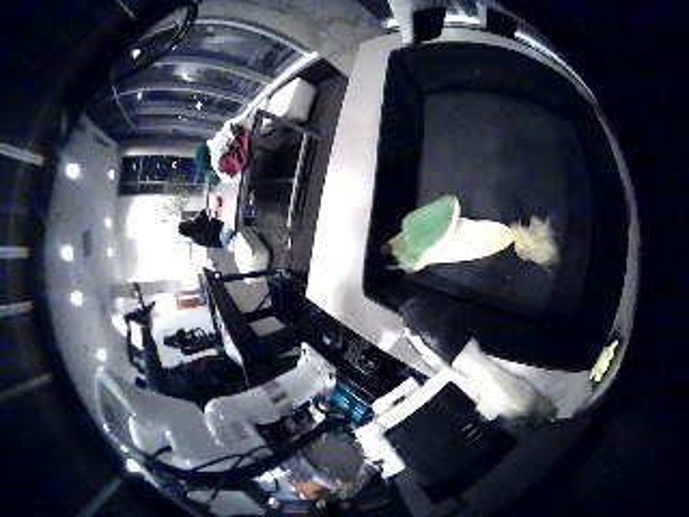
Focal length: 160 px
What's the distance to pixel (401, 218) from the camera position, in cm?
Answer: 24.8 centimetres
depth of pixel (252, 194)
Measure in cm.
Answer: 231.2 centimetres
Is the separation between pixel (272, 341) and the camera under 100 centimetres? True or false?
Answer: true
As seen in the photo, which lies farther from the camera: pixel (268, 347) or pixel (341, 192)?
Answer: pixel (268, 347)
Find the depth of pixel (248, 291). Measure in cm.
Answer: 272.7 centimetres
Depth estimate for pixel (296, 156), please. Measure in cm.
Answer: 159.3 centimetres
